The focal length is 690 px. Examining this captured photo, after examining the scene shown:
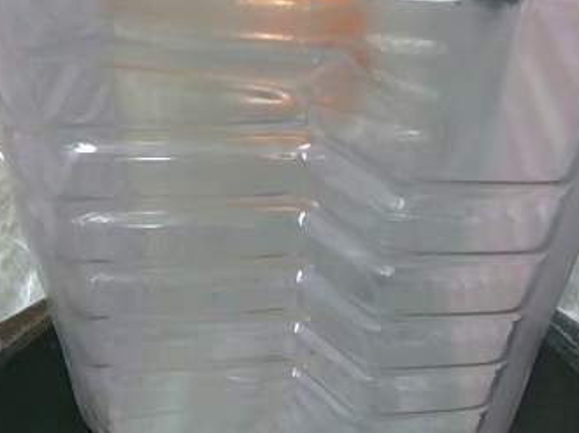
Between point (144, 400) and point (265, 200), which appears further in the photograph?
point (144, 400)

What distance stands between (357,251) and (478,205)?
1.7cm

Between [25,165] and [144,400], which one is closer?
[25,165]

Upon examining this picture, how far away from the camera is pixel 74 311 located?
102 millimetres

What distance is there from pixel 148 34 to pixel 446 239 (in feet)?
0.147

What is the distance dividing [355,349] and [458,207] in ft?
0.092

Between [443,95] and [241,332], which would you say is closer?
[443,95]

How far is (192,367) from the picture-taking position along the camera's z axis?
105mm

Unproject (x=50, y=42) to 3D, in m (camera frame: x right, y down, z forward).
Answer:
(-0.026, -0.019, 0.076)

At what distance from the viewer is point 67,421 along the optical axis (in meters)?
0.119

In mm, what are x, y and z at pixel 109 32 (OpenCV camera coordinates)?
(-19, -20, 75)

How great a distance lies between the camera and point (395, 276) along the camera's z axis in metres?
0.093

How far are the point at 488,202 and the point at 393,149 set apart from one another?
0.59 inches

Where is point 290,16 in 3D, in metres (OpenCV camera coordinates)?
(0.000, -0.021, 0.073)

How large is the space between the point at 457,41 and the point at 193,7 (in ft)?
0.093

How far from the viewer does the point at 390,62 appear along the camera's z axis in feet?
0.247

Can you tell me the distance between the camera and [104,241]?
0.092 m

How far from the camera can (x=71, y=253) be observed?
0.094 m

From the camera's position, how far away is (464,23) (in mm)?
73

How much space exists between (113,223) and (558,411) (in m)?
0.072

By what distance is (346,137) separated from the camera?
81 mm
